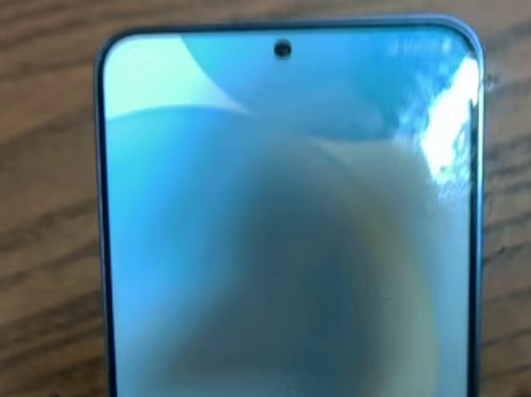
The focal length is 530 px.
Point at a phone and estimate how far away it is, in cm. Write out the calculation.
Pixel: (290, 132)
Endpoints: (104, 281), (479, 277)
Apparent size = √((479 − 104)² + (281 − 277)²) = 375 px
Real size ≈ 7.5 cm
Depth = focal length × real size / apparent size = 530 × 7.5 / 375 = 10.6 cm
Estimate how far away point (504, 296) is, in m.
0.111
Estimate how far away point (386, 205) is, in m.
0.103
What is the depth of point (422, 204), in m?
0.103
